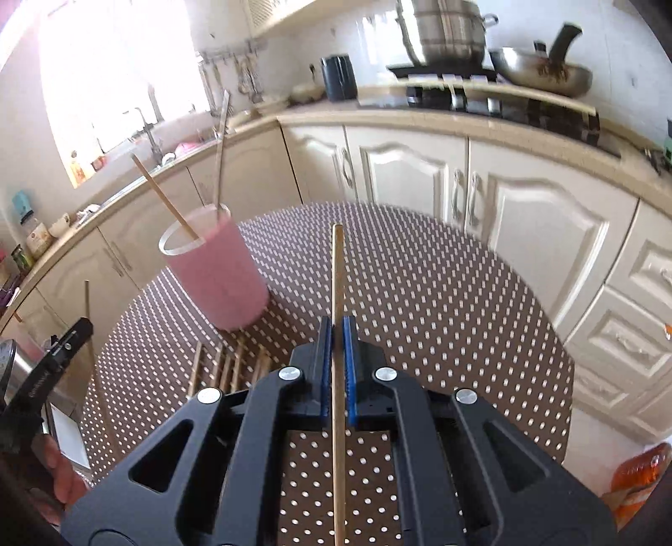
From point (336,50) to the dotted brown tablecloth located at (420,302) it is 1.58m.
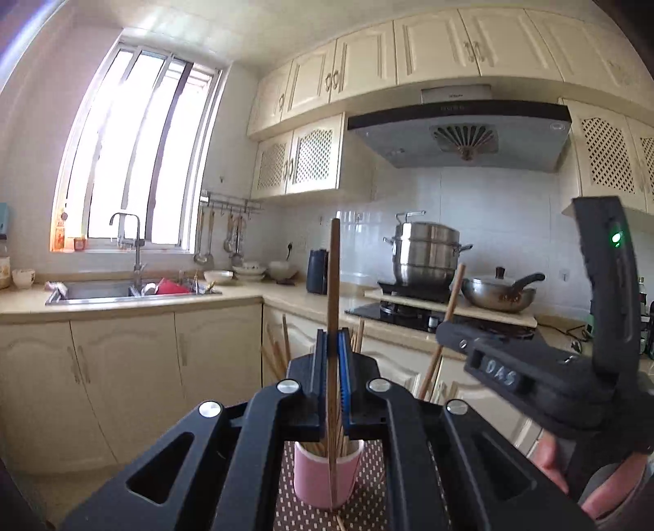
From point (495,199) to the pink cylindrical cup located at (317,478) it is 1.30m.
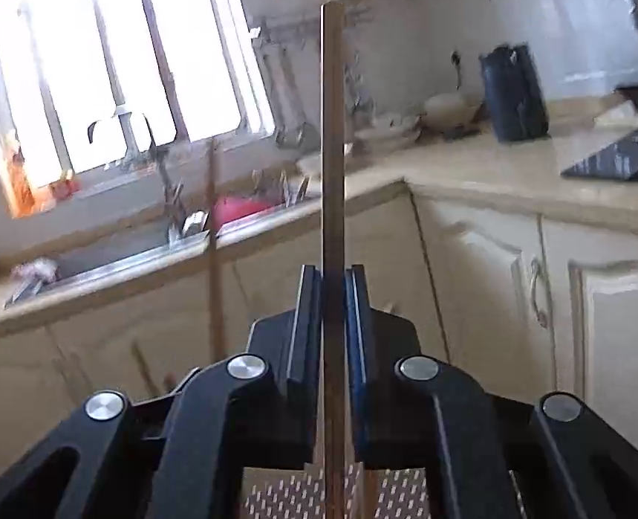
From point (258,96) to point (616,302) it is 1.27m.
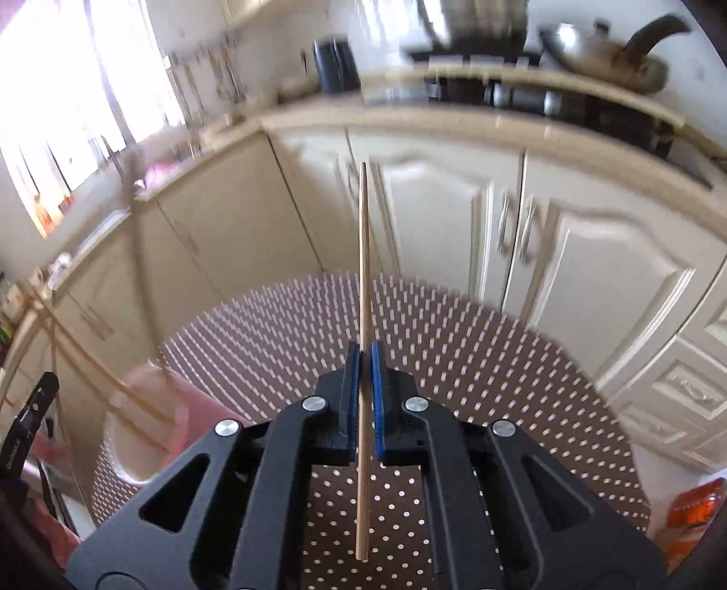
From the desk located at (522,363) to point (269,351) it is 0.24m.
